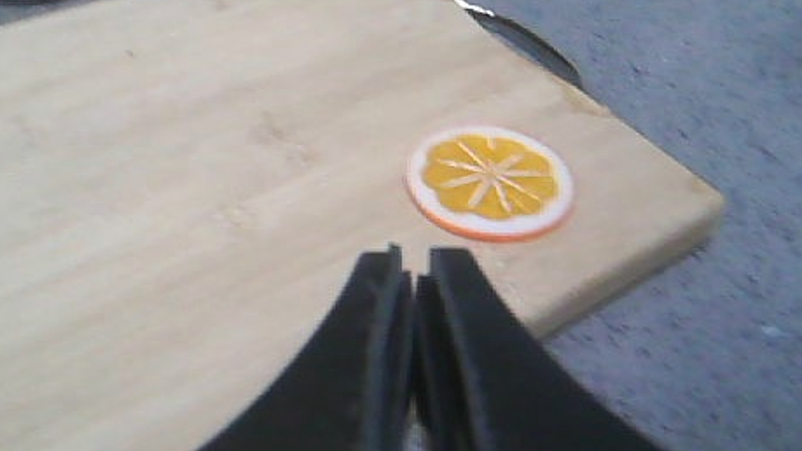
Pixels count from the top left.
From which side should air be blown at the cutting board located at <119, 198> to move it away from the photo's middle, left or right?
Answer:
Right
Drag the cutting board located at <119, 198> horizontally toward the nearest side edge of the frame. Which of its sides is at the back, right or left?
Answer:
Right
